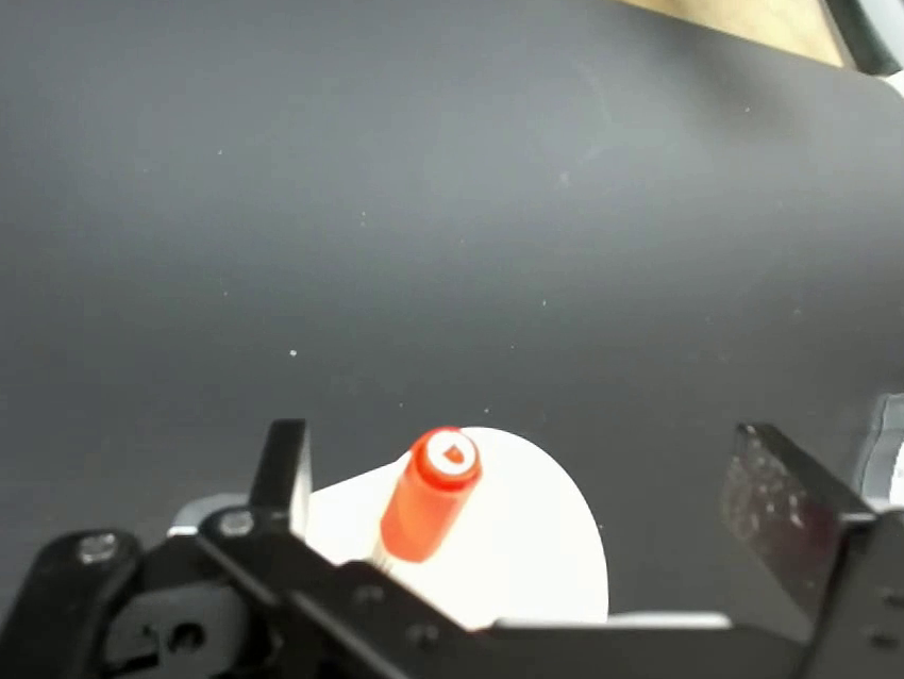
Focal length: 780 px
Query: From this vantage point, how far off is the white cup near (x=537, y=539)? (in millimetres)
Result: I'd say 228 mm.
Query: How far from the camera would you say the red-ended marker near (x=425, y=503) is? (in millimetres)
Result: Maybe 189 mm.
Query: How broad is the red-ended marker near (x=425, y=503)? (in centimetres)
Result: Probably around 1.7 cm.
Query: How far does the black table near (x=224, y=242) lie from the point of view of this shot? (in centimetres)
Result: Close to 31.0 cm.
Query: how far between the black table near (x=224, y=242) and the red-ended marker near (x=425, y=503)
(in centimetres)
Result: Around 16.3 cm, point to point.
